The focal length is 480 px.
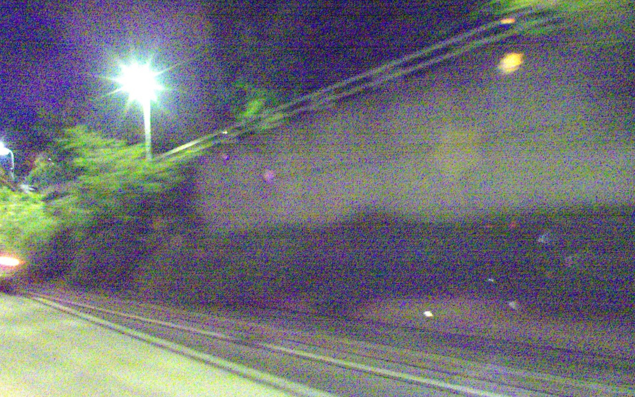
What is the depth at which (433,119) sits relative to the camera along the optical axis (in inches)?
291

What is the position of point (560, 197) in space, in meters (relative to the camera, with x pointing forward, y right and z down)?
(6.12, 3.09, -0.01)

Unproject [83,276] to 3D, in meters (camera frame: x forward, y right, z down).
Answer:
(12.24, -6.07, 1.98)

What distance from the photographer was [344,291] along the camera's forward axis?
685 centimetres

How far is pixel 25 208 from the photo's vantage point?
18.9m

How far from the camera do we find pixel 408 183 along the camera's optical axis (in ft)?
25.2

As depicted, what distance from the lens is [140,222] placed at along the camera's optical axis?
11813 mm

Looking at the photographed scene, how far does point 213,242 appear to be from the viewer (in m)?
9.01

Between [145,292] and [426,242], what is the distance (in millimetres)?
5979

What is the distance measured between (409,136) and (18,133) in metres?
74.0

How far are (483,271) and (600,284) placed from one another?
124 cm

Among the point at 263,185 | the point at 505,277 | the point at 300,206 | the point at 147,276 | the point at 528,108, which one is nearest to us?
the point at 505,277

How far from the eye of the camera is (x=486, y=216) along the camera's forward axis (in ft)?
21.2

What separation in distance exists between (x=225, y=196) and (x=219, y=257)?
251cm

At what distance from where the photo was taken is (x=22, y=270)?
11.0 metres

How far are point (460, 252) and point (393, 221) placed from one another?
123 cm

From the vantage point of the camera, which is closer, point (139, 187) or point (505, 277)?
point (505, 277)

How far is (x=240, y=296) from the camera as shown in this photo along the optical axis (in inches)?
321

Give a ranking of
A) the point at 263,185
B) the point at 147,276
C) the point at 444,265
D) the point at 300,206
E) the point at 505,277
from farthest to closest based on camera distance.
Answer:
1. the point at 147,276
2. the point at 263,185
3. the point at 300,206
4. the point at 444,265
5. the point at 505,277

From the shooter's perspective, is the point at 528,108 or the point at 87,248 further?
the point at 87,248

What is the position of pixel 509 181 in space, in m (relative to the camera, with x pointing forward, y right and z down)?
(6.57, 2.61, -0.21)

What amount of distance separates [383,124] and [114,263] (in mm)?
7207

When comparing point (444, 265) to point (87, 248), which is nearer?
point (444, 265)
